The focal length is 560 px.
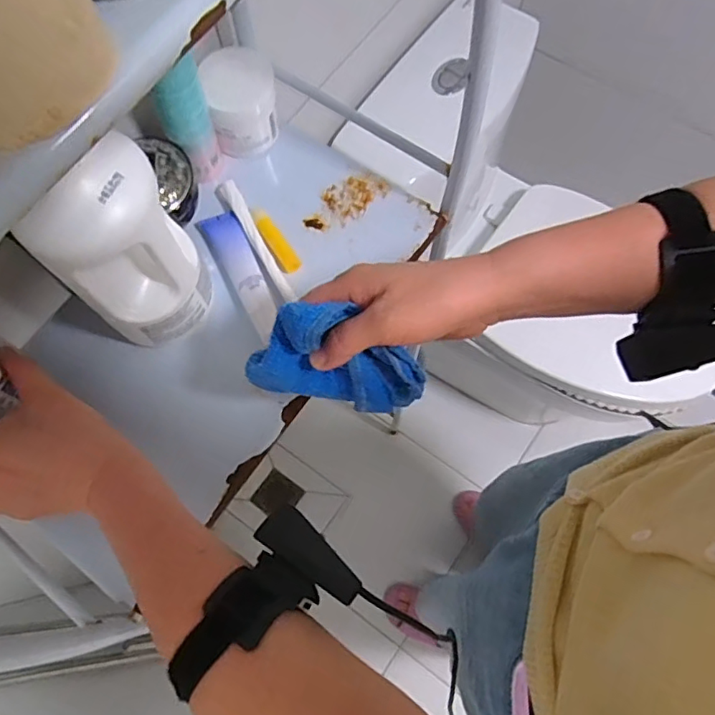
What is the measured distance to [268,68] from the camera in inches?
20.27

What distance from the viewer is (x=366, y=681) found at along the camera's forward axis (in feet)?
0.933

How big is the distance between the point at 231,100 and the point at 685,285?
1.284ft

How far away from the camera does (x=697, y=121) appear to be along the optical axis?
4.046 feet

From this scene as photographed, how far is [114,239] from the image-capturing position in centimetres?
34.4

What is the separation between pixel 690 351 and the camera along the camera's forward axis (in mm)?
345

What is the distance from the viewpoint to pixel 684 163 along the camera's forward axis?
52.40 inches

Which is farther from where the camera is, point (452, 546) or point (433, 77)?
point (452, 546)

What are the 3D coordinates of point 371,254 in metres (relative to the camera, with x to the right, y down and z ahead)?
(0.011, -0.093, 0.510)

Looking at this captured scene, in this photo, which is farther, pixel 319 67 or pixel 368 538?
pixel 368 538

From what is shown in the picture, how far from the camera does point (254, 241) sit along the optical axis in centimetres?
51.2

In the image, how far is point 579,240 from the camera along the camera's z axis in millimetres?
335

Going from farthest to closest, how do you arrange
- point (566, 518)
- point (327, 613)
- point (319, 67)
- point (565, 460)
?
point (327, 613) > point (319, 67) > point (565, 460) > point (566, 518)

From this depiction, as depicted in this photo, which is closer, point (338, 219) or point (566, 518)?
point (566, 518)

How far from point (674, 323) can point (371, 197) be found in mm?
293

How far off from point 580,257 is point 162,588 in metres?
0.301

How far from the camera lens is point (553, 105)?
4.409 ft

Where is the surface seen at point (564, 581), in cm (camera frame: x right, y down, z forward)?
(13.8, 15.1, 37.4)

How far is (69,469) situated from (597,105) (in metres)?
1.359

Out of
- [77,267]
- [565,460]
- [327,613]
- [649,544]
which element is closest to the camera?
[649,544]

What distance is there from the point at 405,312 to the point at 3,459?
25.6 cm

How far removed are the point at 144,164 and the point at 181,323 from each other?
0.136 m

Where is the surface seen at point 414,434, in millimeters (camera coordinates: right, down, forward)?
(137, 190, 1355)
